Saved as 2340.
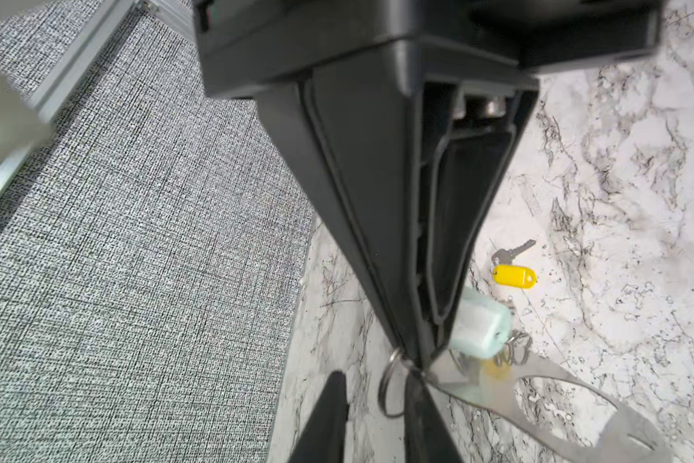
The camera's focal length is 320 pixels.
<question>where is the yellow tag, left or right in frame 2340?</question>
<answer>right</answer>
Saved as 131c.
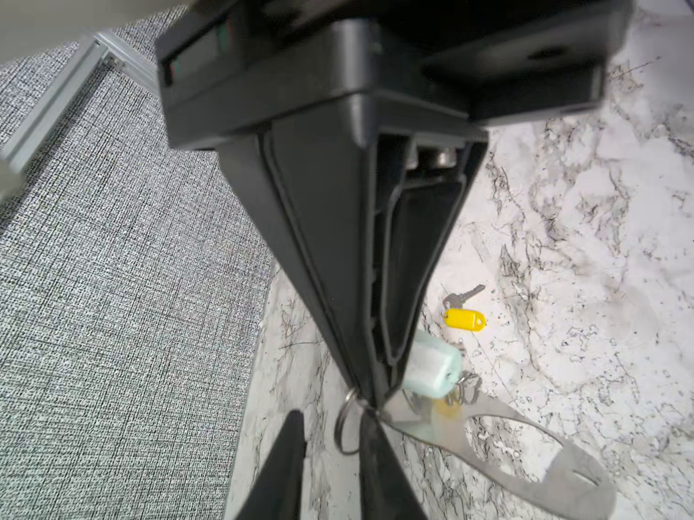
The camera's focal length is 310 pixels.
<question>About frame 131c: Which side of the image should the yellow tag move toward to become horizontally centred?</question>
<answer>left</answer>
